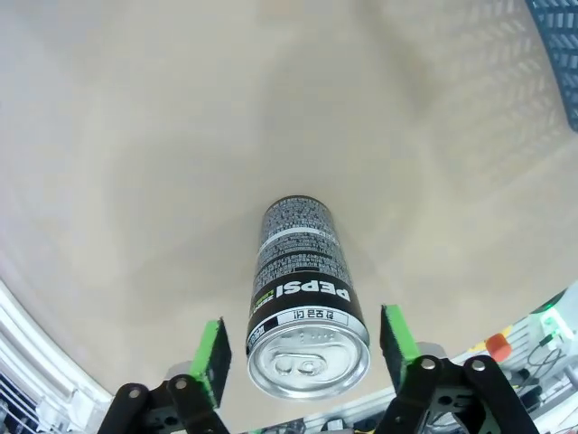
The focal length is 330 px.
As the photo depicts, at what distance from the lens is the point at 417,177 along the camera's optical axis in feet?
0.777

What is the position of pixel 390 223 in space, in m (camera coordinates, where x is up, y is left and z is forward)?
(0.008, -0.076, 0.255)

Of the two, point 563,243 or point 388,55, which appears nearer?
point 388,55

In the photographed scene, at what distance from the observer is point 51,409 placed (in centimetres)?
35.8

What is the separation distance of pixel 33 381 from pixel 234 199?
46.1 centimetres

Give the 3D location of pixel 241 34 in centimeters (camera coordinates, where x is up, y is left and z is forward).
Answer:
(13.2, 3.6, 18.7)

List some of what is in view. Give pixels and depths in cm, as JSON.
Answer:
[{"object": "can", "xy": [306, 299], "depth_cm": 12.8}]

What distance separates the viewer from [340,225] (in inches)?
9.99

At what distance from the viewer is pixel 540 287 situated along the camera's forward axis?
0.297m

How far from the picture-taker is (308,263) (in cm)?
15.0

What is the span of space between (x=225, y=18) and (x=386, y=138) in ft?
0.461

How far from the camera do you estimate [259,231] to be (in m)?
0.254

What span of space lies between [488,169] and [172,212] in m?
0.258

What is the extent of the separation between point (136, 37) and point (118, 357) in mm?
332

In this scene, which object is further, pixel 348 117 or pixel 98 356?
pixel 98 356

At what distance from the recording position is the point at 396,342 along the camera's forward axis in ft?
0.365

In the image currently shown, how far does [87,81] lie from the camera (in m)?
0.192

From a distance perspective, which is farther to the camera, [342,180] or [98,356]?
[98,356]
